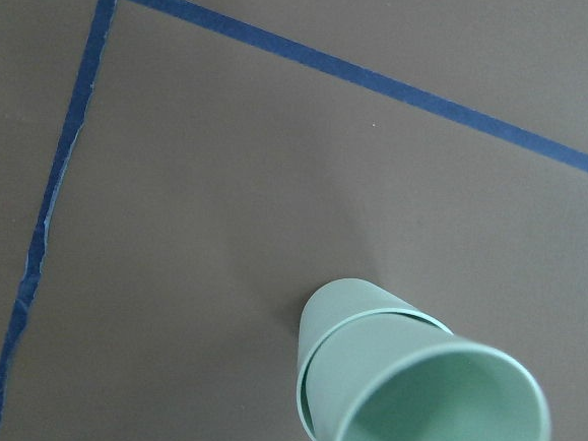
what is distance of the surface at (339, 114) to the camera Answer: 10.4 inches
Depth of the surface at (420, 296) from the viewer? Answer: 11.2 inches
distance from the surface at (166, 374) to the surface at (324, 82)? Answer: 7.4 inches
